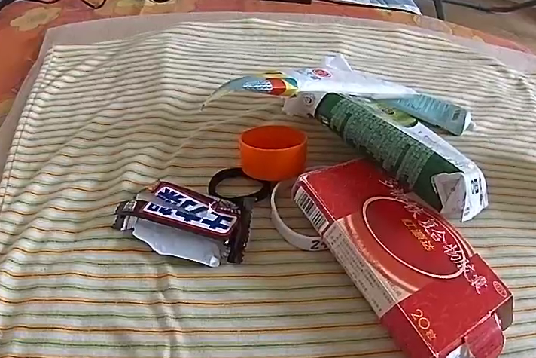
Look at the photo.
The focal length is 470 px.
Which side edge, right or left, could the green milk carton at pixel x=398, y=149 reach only after the longer sideways trip?
Left
Suppose the candy wrapper at pixel x=184, y=221 stays put and the orange cap at pixel x=270, y=151 is blown away from it. Would the orange cap at pixel x=270, y=151 drift to the right in the photo?
Yes
Which appears later when sweeping across the photo from right to left, the orange cap at pixel x=270, y=151 or the candy wrapper at pixel x=184, y=221?
The candy wrapper
